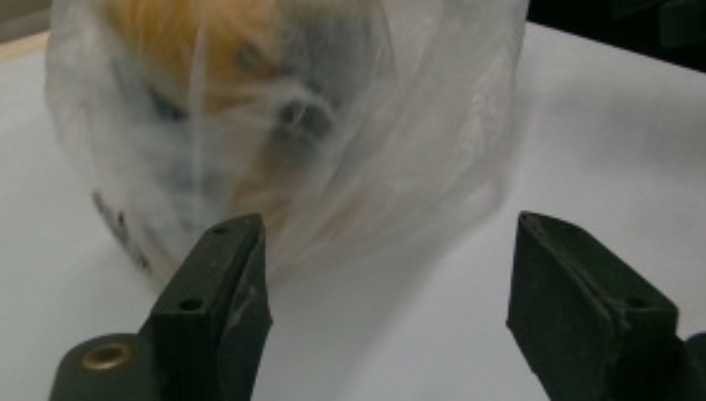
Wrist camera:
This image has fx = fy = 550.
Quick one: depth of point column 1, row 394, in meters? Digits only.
0.195
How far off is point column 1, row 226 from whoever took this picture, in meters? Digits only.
0.260
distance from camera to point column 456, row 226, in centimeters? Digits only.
29.3
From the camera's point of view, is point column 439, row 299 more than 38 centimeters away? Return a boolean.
False
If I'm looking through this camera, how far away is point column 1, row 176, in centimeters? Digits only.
29.0
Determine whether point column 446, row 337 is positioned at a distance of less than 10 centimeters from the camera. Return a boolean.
False
